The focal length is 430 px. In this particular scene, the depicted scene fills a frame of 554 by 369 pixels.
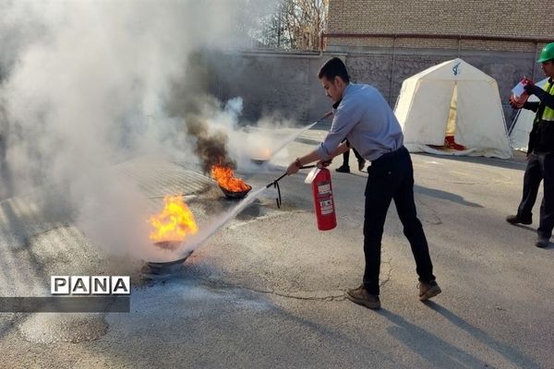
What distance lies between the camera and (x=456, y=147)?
35.5 ft

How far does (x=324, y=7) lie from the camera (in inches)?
956

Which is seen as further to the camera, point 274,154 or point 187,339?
point 274,154

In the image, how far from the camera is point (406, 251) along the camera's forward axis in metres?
4.45

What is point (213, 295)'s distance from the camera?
3.37 m

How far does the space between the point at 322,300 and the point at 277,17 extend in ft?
41.0

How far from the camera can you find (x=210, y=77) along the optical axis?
46.7 feet

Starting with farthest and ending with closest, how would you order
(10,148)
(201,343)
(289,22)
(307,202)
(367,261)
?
(289,22)
(10,148)
(307,202)
(367,261)
(201,343)

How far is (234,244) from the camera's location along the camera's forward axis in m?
4.46

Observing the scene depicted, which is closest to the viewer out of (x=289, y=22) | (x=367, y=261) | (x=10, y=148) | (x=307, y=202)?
(x=367, y=261)

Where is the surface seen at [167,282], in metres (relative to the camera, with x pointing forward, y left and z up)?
(3.54, 0.90, -0.81)

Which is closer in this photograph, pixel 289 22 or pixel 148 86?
pixel 148 86

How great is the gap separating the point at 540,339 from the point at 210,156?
5.61m

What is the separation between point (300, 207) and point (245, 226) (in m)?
1.09

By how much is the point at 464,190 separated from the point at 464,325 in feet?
15.0

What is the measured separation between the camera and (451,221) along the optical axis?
550 cm

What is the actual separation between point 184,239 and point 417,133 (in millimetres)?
8179

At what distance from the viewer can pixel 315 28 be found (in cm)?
2444

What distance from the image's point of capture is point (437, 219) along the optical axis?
18.3ft

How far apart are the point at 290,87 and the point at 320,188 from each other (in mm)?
13589

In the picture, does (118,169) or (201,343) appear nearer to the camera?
(201,343)

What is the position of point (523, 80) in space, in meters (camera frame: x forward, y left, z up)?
(4.72, -2.70, 1.14)

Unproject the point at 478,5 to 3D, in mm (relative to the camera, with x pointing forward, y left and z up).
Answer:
(15266, -7157, 6338)
